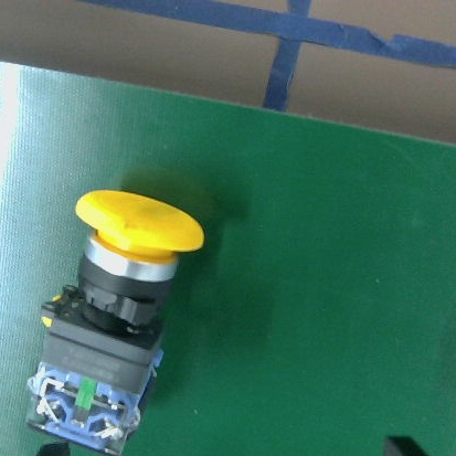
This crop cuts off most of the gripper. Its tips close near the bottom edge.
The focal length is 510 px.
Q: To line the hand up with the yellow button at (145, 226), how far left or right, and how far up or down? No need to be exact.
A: Left by 0.02 m, up by 0.07 m.
